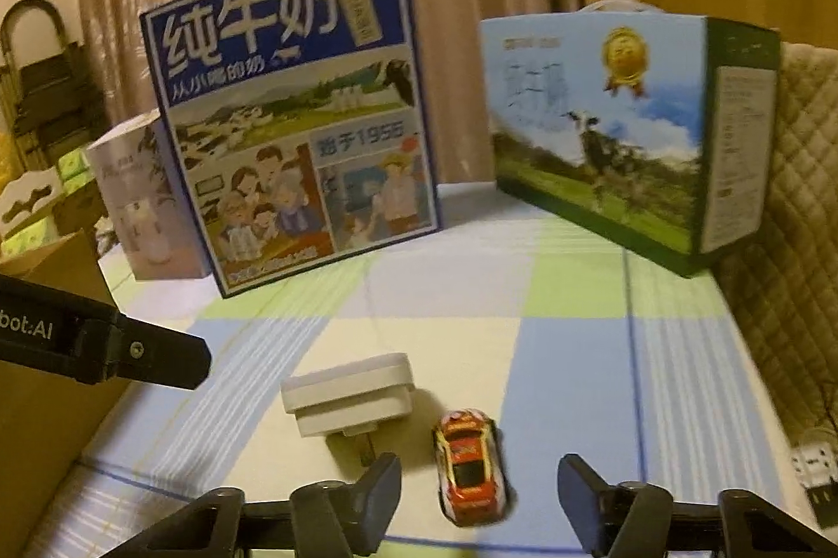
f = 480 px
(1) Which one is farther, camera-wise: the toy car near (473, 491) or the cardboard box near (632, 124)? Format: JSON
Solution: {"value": "cardboard box"}
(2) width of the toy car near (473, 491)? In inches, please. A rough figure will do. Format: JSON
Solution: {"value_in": 1}
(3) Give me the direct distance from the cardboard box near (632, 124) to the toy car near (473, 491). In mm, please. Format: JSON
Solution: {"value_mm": 290}
